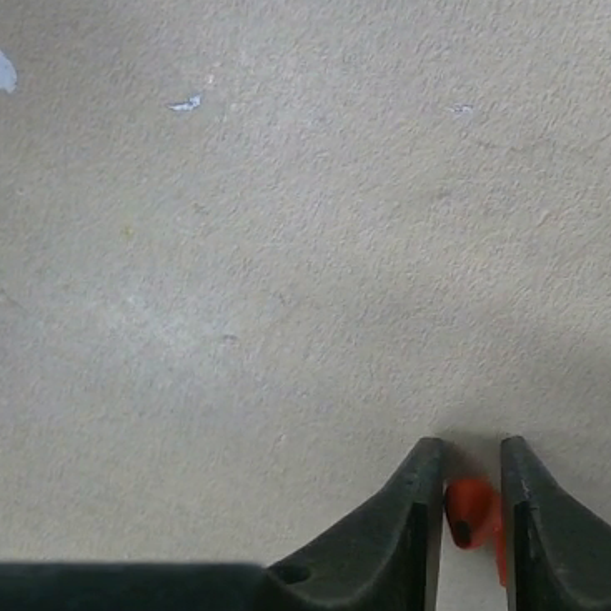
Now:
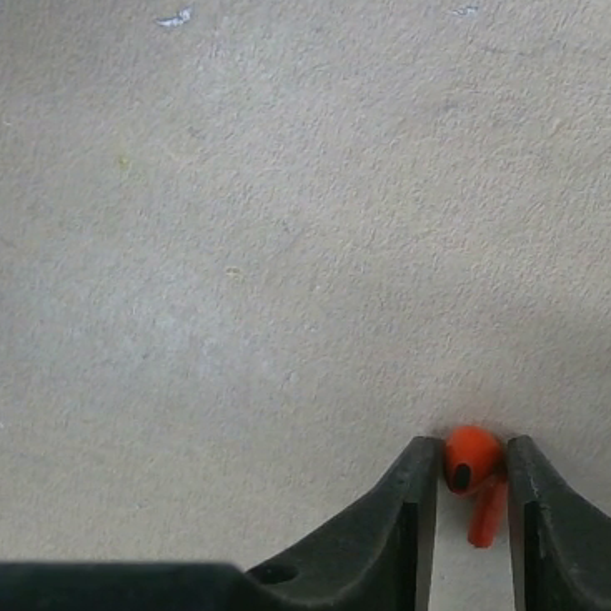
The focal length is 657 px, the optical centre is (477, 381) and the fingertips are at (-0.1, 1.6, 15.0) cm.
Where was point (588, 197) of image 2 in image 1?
[572, 283]
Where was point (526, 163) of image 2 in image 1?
[514, 250]
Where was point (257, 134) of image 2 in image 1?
[258, 212]
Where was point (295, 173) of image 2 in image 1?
[293, 250]
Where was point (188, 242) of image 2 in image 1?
[188, 309]
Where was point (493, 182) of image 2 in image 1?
[482, 265]
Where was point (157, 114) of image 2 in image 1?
[164, 189]
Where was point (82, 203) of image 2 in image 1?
[87, 269]
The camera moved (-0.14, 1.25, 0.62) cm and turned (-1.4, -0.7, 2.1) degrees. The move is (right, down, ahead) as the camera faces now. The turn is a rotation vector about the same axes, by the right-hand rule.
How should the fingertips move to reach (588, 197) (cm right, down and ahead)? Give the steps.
In image 1: (572, 283)
Lens distortion: small
Without the rotation = (572, 283) rotated by (1.4, 0.7, -2.1) degrees = (577, 263)
Parallax in y = 263 - 197 = 66 px
Pixels from centre = 263 - 381 = -118 px
Depth = (focal length * move down - pixels from centre * move ahead) / parallax = (657 * 1.25 - (-118) * 0.62) / 66 = (821.25 - (-73.16)) / 66 = 894.41 / 66 = 13.6 cm
Right of the camera = (x - centre x) * depth / focal length = (588 - 477) * 13.6 / 657 = 2.3 cm
Down from the camera = (y - centre y) * depth / focal length = (197 - 381) * 13.6 / 657 = -3.8 cm
From the fingertips = (right, down, depth) - fingertips = (2.3, -3.8, 13.6) - (-0.1, 1.6, 15.0) = (2.4, -5.4, -1.4) cm
Between the fingers? no
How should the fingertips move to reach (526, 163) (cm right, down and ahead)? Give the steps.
In image 1: (514, 250)
Lens distortion: small
Without the rotation = (514, 250) rotated by (1.4, 0.7, -2.1) degrees = (517, 232)
Parallax in y = 232 - 163 = 69 px
Pixels from centre = 232 - 381 = -149 px
Depth = (focal length * move down - pixels from centre * move ahead) / parallax = (657 * 1.25 - (-149) * 0.62) / 69 = (821.25 - (-92.38)) / 69 = 913.63 / 69 = 13.2 cm
Right of the camera = (x - centre x) * depth / focal length = (526 - 477) * 13.2 / 657 = 1.0 cm
Down from the camera = (y - centre y) * depth / focal length = (163 - 381) * 13.2 / 657 = -4.4 cm
From the fingertips = (right, down, depth) - fingertips = (1.0, -4.4, 13.2) - (-0.1, 1.6, 15.0) = (1.1, -6.0, -1.8) cm
Between the fingers? no
